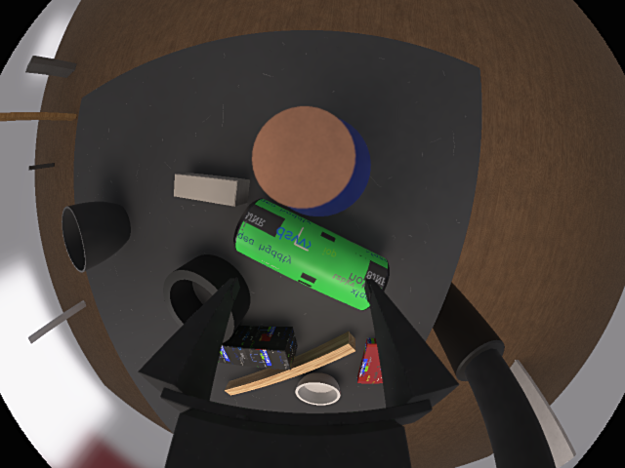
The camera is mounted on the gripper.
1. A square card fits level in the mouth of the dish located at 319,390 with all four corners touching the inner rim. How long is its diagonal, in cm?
6 cm.
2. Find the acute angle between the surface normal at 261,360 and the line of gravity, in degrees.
0°.
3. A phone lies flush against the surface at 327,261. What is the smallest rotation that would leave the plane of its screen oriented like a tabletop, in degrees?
23°.
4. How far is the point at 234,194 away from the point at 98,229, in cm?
20 cm.
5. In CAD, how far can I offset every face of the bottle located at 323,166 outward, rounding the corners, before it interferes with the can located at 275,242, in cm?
2 cm.
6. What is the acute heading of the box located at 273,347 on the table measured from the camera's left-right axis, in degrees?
9°.
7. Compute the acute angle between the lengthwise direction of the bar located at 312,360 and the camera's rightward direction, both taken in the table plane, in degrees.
39°.
